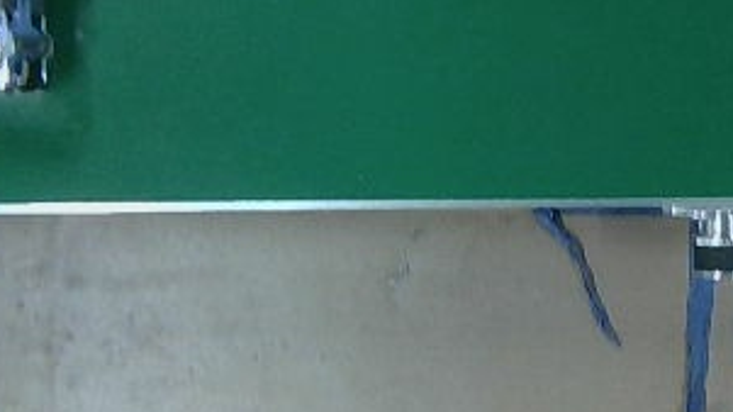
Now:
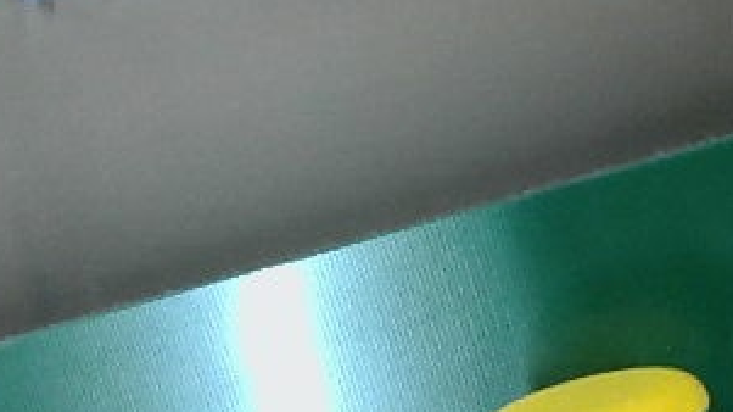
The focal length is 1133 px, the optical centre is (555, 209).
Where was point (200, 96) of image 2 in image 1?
out of view
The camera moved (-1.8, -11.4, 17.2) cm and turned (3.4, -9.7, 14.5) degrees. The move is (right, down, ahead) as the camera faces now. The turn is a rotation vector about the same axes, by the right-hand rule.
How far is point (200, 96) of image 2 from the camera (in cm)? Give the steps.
In image 1: out of view, so can't triangulate
Depth: about 28.9 cm
